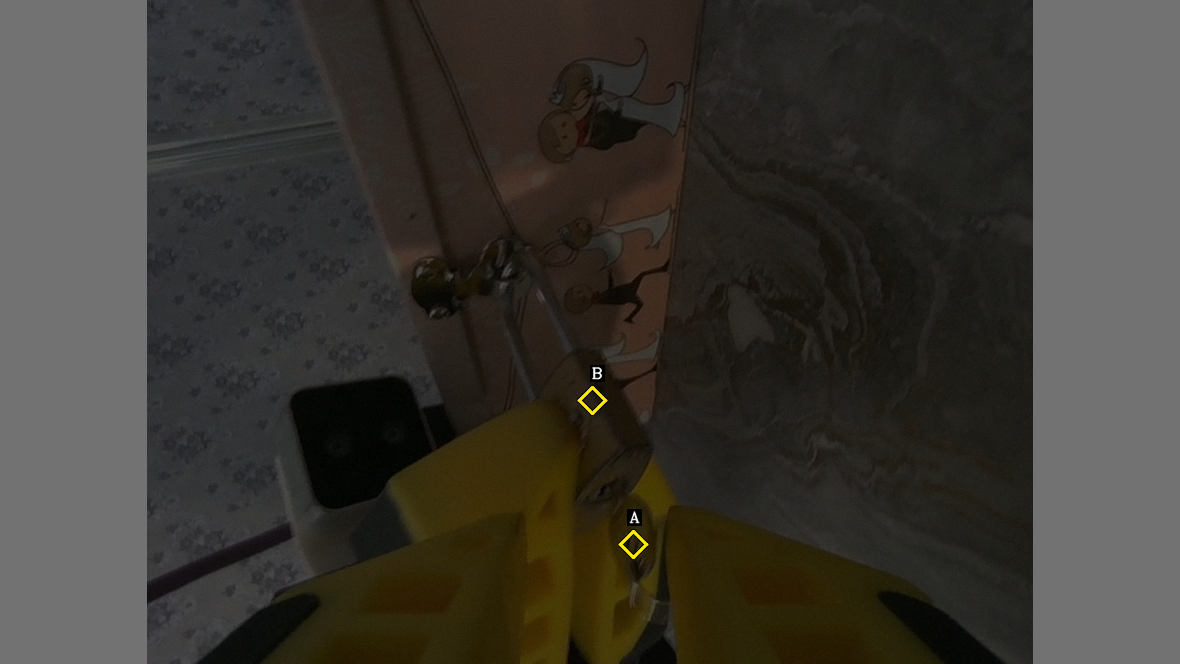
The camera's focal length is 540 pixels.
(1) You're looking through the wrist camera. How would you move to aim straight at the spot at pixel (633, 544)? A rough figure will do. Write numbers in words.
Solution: One centimetre right; two centimetres down.
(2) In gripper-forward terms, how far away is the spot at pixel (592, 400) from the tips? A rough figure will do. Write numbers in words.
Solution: Two centimetres.
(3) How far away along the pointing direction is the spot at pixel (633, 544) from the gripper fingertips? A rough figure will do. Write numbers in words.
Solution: Two centimetres.
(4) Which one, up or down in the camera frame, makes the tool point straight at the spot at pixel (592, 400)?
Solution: Up.
